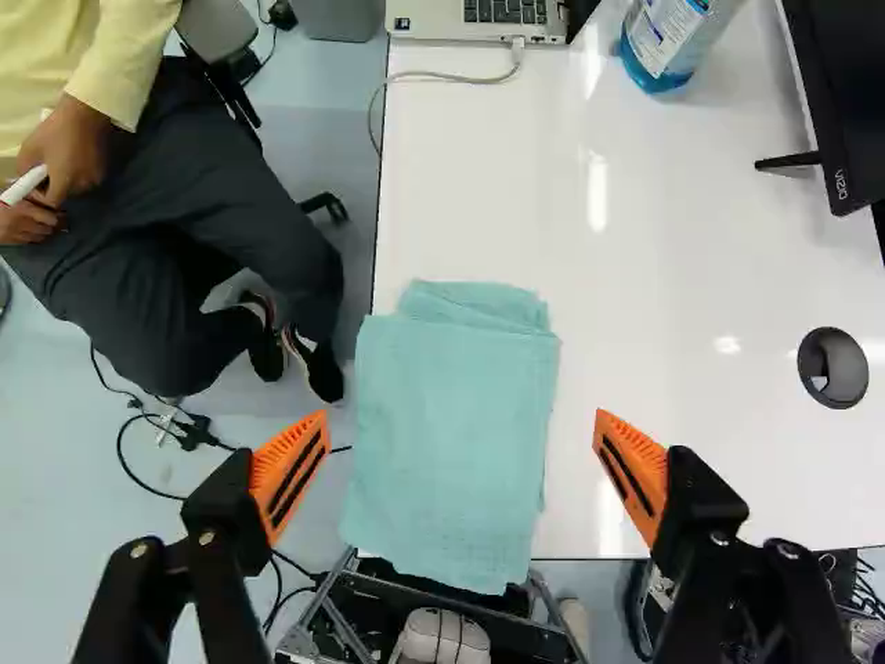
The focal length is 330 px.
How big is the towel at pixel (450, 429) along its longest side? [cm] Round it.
Estimated 28 cm.
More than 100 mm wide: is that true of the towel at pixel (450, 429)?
yes
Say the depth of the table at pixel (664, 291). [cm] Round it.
That's 36 cm.
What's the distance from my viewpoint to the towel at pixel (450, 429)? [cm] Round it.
Approximately 31 cm.
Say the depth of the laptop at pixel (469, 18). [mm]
About 395 mm from the camera.
